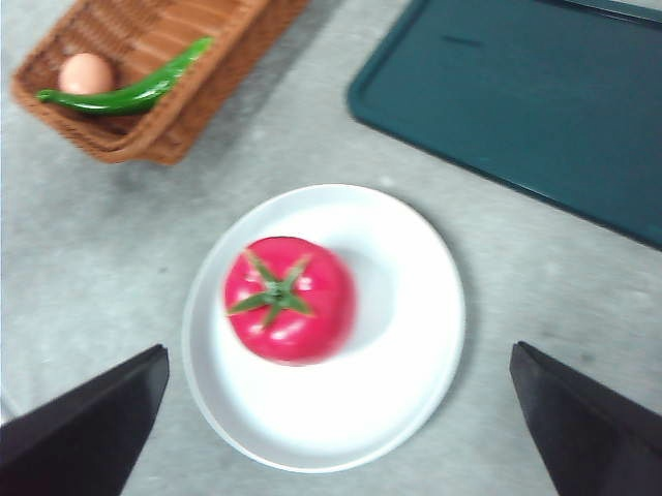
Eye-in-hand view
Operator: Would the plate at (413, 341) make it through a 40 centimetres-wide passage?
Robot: Yep.
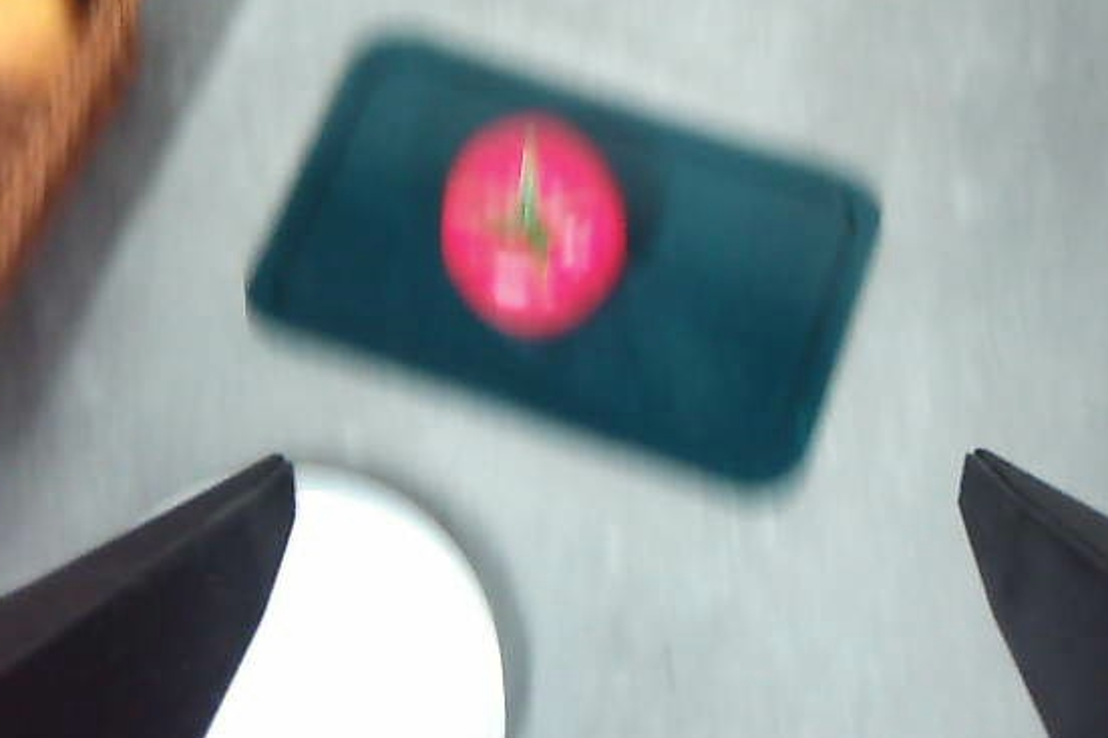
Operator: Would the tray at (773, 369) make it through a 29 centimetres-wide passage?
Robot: Yep.
